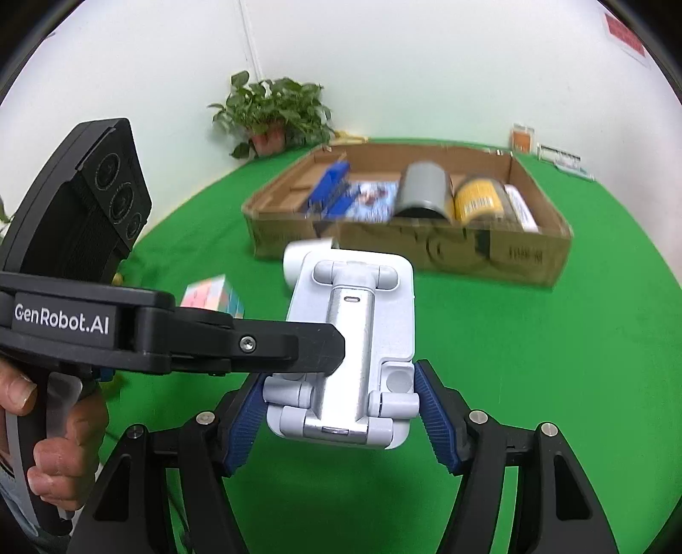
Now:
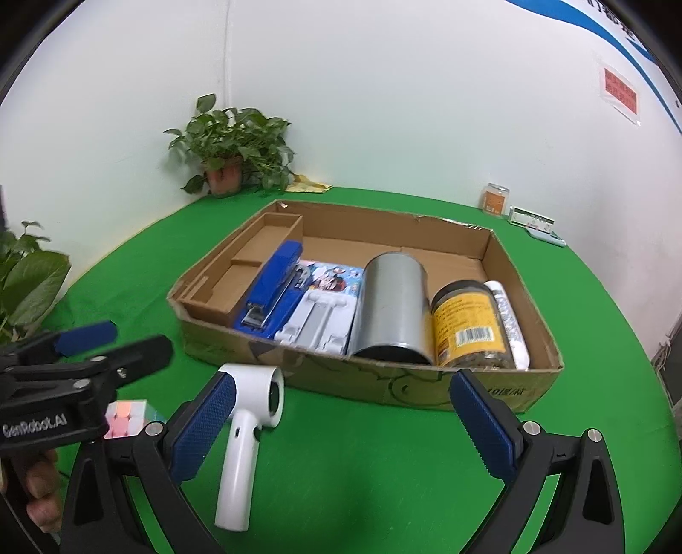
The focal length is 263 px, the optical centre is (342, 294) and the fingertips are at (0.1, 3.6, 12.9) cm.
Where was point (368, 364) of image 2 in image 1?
[406, 225]
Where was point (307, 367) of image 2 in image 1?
[360, 236]
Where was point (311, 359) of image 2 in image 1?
[362, 224]
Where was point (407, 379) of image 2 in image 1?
[439, 239]
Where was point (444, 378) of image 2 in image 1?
[469, 237]
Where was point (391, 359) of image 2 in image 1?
[422, 217]
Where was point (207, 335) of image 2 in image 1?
[278, 226]
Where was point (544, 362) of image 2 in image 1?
[555, 232]
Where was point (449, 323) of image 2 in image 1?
[466, 200]
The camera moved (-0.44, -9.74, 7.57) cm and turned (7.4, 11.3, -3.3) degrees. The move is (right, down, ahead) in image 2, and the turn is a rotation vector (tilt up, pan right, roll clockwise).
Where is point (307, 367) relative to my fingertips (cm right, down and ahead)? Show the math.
In image 1: (360, 236)
Lens distortion: small
Corrected for the turn = (360, 236) rotated by (-7.4, -11.3, 3.3) degrees = (310, 270)
Shift in y = 270 - 367 = -97 px
Pixels from centre = 270 - 294 = -24 px
Depth = (focal length · move down - pixels from centre · move ahead) / shift = (263 · (-9.74) - (-24) · 7.57) / (-97) = (-2561.62 - (-181.68)) / (-97) = -2379.94 / (-97) = 24.5 cm
Right of the camera ≈ -3.4 cm
Down from the camera ≈ 7.1 cm
From the fingertips = (right, down, depth) - fingertips = (-3.4, 7.1, 24.5) - (0.1, 3.6, 12.9) = (-3.5, 3.5, 11.6) cm
Would the fingertips close on that exact spot? no
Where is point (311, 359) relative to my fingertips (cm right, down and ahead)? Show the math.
In image 1: (362, 224)
Lens distortion: small
Corrected for the turn = (362, 224) rotated by (-7.4, -11.3, 3.3) degrees = (313, 259)
Shift in y = 259 - 359 = -100 px
Pixels from centre = 259 - 294 = -35 px
Depth = (focal length · move down - pixels from centre · move ahead) / shift = (263 · (-9.74) - (-35) · 7.57) / (-100) = (-2561.62 - (-264.95)) / (-100) = -2296.67 / (-100) = 23.0 cm
Right of the camera = (x - centre x) · depth / focal length = (311 - 342) · 23.0 / 263 = -2.7 cm
Down from the camera = (y - centre y) · depth / focal length = (359 - 294) · 23.0 / 263 = 5.7 cm
From the fingertips = (right, down, depth) - fingertips = (-2.7, 5.7, 23.0) - (0.1, 3.6, 12.9) = (-2.8, 2.1, 10.1) cm
Would the fingertips close on that exact spot? no
